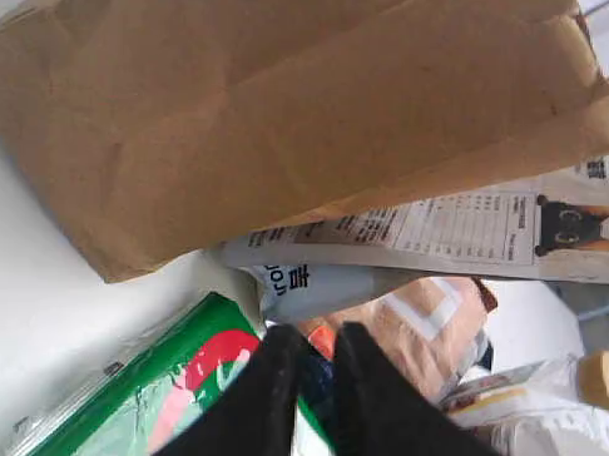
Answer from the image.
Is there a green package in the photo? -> Yes, there is
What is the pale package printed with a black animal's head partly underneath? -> It is partly underneath the brown paper item.
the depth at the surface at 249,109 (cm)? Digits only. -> 21.8
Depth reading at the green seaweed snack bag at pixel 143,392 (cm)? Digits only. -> 28.9
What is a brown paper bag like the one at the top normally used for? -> Carrying or holding items
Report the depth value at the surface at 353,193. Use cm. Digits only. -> 21.6
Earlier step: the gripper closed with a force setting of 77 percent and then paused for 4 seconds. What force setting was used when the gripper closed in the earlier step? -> The gripper closed with a force setting of 77 percent.
